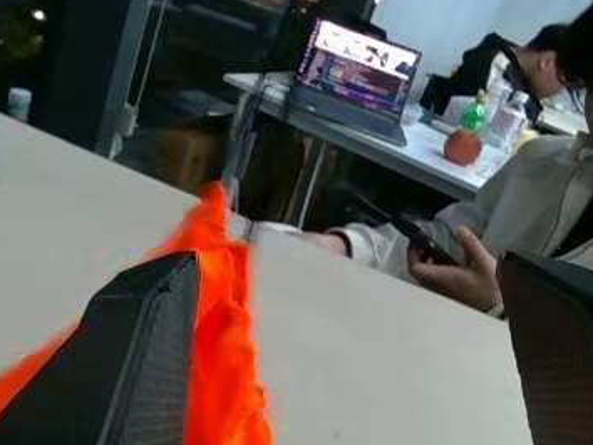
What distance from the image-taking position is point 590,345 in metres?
0.074

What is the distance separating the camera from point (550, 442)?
0.283 feet

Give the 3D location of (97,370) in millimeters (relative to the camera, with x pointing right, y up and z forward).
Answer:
(-21, -15, 68)

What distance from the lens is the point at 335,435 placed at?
17.12 inches

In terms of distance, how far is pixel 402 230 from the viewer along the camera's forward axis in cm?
92.3

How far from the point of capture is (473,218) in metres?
1.112

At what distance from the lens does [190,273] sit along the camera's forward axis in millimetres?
99

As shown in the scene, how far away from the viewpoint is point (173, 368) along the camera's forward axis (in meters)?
0.084

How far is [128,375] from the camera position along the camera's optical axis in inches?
2.68

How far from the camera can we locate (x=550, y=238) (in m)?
0.998

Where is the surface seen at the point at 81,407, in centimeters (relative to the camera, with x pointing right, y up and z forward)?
(-2.1, -1.8, 6.4)
